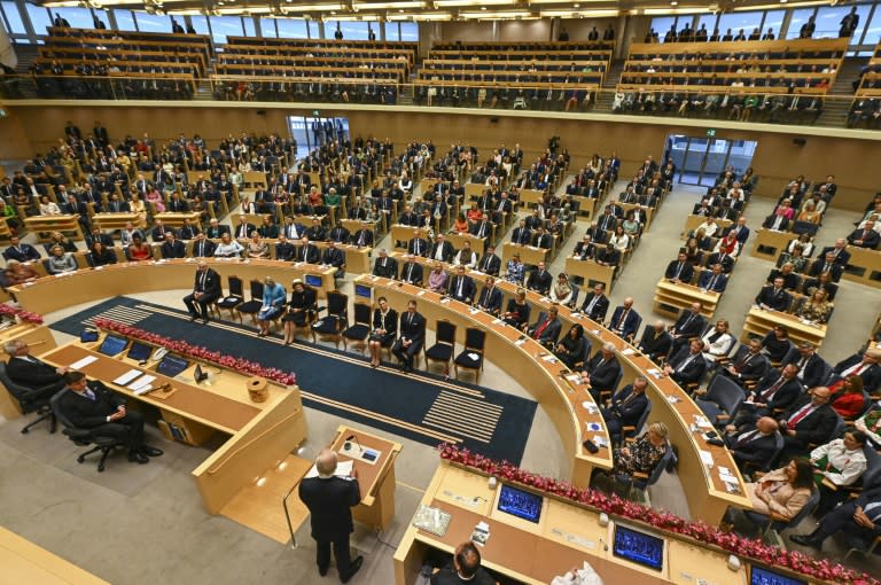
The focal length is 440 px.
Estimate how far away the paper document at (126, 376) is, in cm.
552.7
